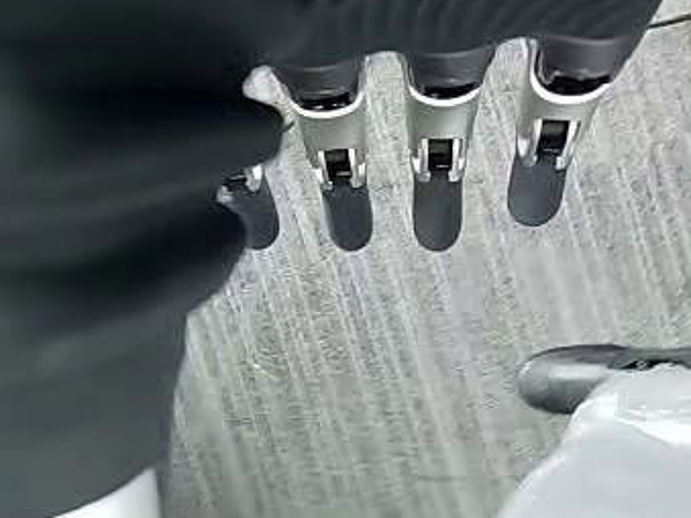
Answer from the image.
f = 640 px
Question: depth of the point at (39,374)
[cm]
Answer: around 5.8 centimetres

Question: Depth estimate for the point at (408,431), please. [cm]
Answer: around 69.1 centimetres

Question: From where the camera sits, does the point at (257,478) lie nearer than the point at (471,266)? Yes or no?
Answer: no

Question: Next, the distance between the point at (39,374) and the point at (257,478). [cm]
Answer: around 74.8 centimetres

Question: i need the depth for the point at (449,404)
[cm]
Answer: around 67.4 centimetres

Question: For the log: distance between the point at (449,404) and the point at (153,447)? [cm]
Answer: around 62.8 centimetres

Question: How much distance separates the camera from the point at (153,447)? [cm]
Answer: around 7.6 centimetres

